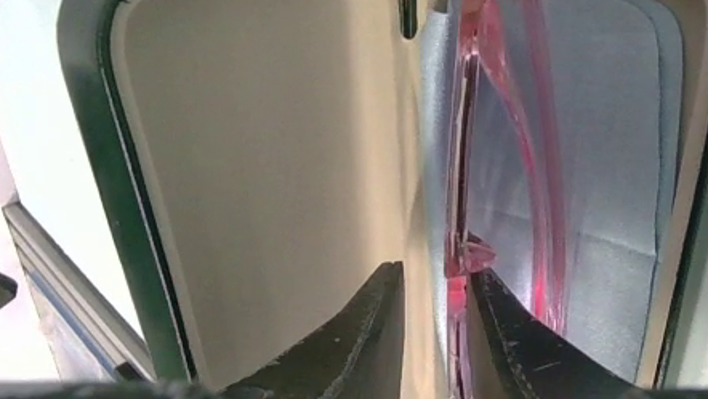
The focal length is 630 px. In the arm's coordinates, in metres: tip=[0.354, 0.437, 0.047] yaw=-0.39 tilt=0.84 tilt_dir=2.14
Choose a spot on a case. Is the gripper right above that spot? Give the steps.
Case: at (242, 68)
Spot straight below the gripper: (452, 262)
Gap right in the picture ≈ -0.007 m
Gap up in the picture ≈ 0.056 m
Picture right, in the arm's axes = (cos(yaw), sin(yaw)) = (cos(-0.39), sin(-0.39)) = (0.925, -0.380)
Picture up, in the arm's axes = (-sin(yaw), cos(yaw)) = (0.380, 0.925)
Move = gap right × picture right + gap up × picture up = -0.007 × (0.925, -0.380) + 0.056 × (0.380, 0.925) = (0.015, 0.054) m
Goal = tip + move = (0.354, 0.437) + (0.015, 0.054) = (0.369, 0.491) m
Length of the move = √(0.015² + 0.054²) = 0.056 m
Lined up (within 0.02 m)? 0.056 ≥ 0.02, so no
